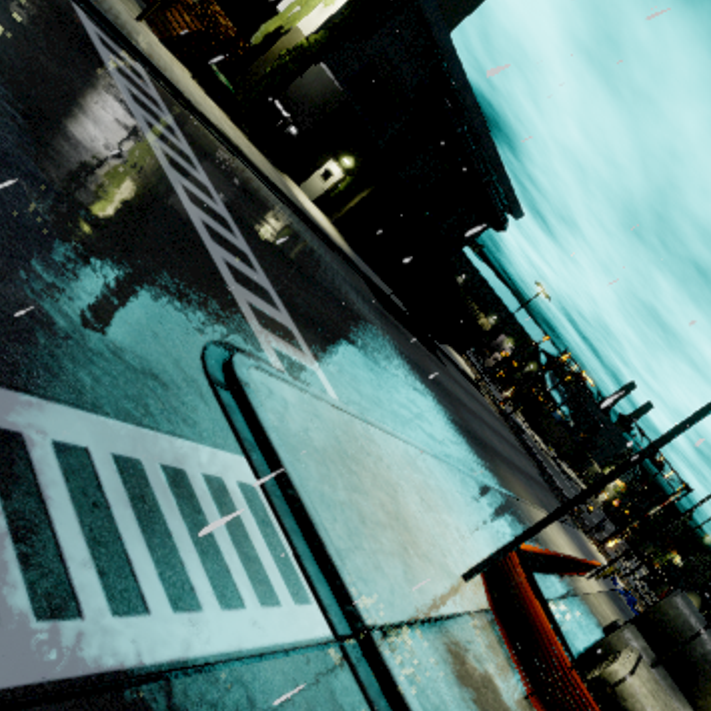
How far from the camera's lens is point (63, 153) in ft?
38.7

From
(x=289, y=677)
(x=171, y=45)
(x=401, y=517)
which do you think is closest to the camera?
(x=289, y=677)

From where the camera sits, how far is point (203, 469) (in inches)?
324

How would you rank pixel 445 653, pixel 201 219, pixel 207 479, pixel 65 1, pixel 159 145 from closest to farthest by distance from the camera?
pixel 207 479
pixel 445 653
pixel 201 219
pixel 159 145
pixel 65 1

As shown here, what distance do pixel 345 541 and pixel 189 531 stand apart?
310 cm

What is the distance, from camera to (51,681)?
4549 millimetres

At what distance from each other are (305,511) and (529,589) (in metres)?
6.97

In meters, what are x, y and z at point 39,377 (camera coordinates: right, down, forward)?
(-3.15, 0.27, 6.91)

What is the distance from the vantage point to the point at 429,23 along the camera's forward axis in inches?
1243

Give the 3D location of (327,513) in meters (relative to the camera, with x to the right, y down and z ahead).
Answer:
(-0.40, 2.45, 9.72)

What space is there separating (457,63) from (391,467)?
87.0 feet

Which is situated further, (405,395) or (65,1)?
(405,395)

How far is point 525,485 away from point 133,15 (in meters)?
30.3

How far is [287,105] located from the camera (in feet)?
118

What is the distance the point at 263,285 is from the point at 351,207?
2325cm

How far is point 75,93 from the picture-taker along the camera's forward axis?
581 inches

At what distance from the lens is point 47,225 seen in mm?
9438

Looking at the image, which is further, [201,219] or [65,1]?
[65,1]

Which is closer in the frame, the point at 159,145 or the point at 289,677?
the point at 289,677

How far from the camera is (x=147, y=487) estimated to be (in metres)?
7.04

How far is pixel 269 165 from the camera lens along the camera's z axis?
107 ft

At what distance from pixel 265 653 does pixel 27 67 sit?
11877 millimetres

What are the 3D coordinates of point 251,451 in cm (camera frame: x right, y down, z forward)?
(-148, 145, 955)
